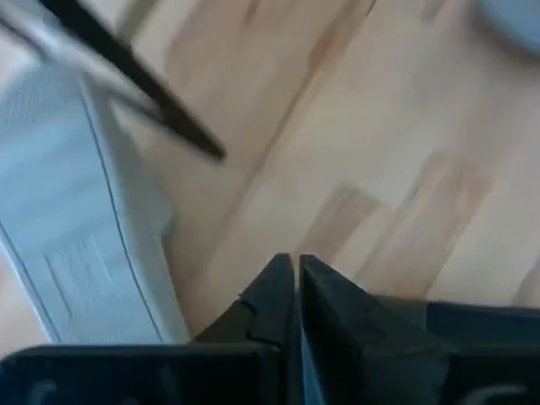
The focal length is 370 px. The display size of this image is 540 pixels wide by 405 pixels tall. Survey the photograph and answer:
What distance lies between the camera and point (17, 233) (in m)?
0.225

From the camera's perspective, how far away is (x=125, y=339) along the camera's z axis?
22.2 cm

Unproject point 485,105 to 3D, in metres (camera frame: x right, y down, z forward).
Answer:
(0.145, -0.065, 0.247)

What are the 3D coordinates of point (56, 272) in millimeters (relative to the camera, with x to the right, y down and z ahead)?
(-134, 44, 223)

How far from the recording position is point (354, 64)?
0.875 feet

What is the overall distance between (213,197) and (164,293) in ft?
0.264

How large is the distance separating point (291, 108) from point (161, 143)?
0.105 m

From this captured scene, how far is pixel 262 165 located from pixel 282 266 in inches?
7.03

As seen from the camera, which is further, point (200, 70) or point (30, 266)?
point (200, 70)

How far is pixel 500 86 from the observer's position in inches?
9.71

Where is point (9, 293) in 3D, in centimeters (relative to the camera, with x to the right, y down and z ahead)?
(-21.6, 7.5, 29.3)

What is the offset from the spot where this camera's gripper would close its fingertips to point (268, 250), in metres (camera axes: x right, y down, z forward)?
(-0.009, 0.014, 0.151)

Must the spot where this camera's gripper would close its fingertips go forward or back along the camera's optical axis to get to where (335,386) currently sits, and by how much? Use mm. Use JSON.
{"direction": "back", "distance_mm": 40}

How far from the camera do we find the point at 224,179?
273 millimetres

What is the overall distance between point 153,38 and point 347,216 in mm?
214

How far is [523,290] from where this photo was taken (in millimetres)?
228

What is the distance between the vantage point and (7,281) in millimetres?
295

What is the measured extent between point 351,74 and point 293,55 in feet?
0.153

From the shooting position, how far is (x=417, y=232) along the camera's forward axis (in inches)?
9.60

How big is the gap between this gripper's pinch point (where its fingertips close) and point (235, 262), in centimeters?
15.9

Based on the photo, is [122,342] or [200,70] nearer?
[122,342]

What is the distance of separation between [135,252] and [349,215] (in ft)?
0.466

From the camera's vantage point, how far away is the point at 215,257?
0.874 feet

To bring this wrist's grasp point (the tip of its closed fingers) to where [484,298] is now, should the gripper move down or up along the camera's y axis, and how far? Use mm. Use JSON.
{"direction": "down", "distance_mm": 41}
